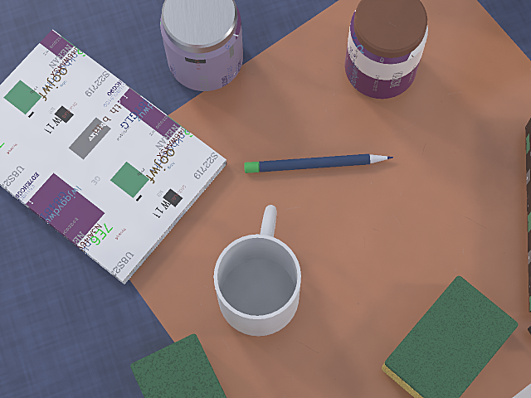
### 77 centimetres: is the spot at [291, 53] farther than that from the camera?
yes

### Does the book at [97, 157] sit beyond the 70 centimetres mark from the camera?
yes

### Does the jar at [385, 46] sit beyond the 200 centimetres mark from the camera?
no

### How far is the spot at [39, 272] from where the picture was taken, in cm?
101.2

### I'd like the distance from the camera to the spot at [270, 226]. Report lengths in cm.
95.3

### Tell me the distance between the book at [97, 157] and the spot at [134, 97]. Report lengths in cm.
6.9

